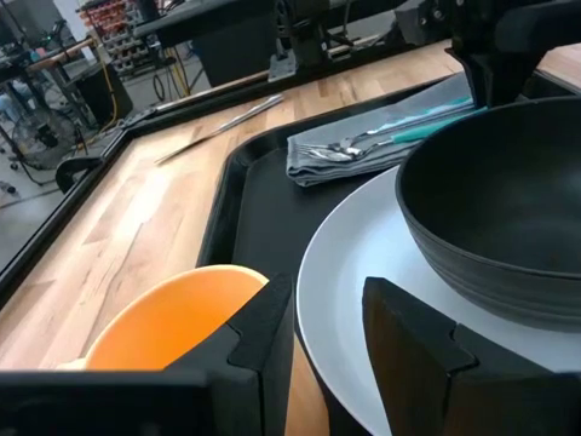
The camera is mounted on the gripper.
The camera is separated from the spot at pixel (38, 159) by 3.472 metres.
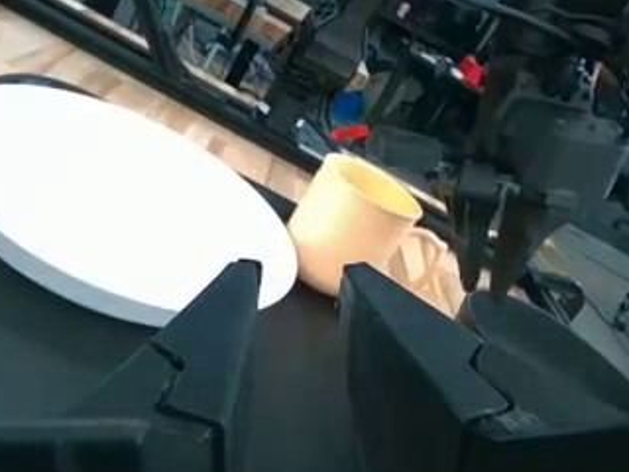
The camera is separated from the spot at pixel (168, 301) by 0.357 metres.
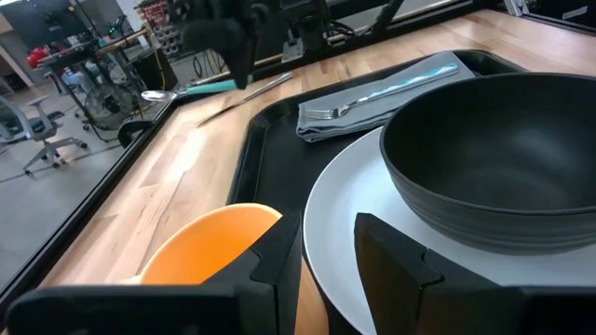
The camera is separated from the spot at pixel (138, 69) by 3.502 metres.
